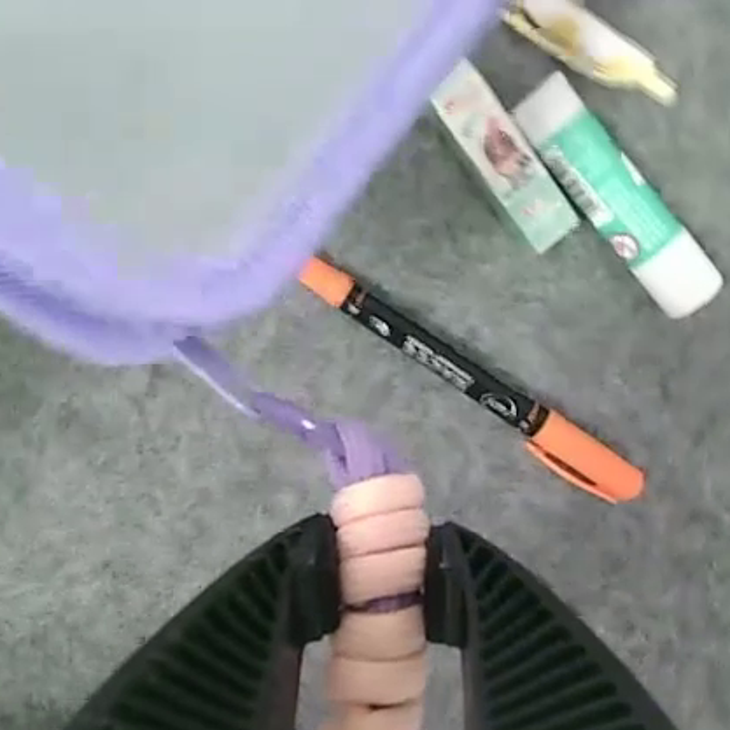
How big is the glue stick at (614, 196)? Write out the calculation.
Physical size ≈ 8.3 cm
Edges: (532, 93), (702, 305)
Size in the image = √((702 - 532)² + (305 - 93)²) = 272 px
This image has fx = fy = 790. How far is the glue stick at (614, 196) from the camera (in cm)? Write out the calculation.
Distance from the camera = focal length · physical size / size in the image = 790 · 8.3 / 272 = 24.1 cm
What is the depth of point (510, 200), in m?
0.234
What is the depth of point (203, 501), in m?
0.255
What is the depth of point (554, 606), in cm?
10.9
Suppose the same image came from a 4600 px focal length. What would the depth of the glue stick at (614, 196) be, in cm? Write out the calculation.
Distance from the camera = focal length · physical size / size in the image = 4600 · 8.3 / 272 = 140.4 cm
